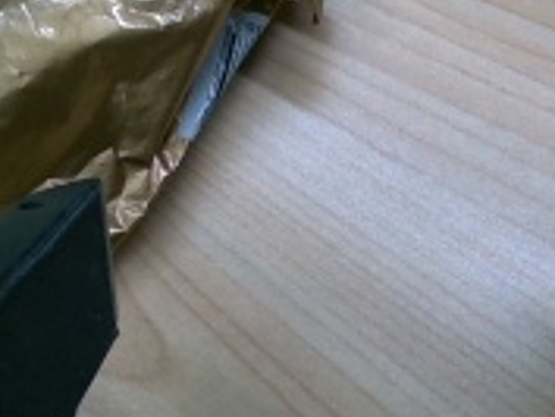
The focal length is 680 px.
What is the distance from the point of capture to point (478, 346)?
11.5 cm

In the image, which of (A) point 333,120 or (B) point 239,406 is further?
(A) point 333,120

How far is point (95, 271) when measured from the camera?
0.282ft

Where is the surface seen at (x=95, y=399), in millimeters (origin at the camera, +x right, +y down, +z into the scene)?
(-29, 31, 117)

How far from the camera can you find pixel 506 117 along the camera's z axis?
132 millimetres

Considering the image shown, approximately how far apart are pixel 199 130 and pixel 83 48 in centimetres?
3.1

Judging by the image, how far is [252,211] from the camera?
12.9 cm

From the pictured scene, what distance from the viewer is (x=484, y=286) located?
119mm

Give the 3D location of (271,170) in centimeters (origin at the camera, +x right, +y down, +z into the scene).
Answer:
(-0.1, -0.7, 13.2)

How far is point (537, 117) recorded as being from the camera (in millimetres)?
132

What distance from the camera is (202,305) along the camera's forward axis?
0.401 ft

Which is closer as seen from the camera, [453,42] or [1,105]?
[1,105]

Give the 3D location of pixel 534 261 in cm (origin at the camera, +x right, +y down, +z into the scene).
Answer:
(4.7, 1.0, 12.1)

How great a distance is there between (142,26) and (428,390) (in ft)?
0.254

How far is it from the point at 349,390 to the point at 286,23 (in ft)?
0.253

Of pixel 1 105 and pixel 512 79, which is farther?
pixel 512 79

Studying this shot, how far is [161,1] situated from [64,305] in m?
0.060

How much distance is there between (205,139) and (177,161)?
13mm

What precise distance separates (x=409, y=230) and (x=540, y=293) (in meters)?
0.026

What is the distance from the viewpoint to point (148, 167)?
12.4cm

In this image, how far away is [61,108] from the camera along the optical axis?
0.374 ft
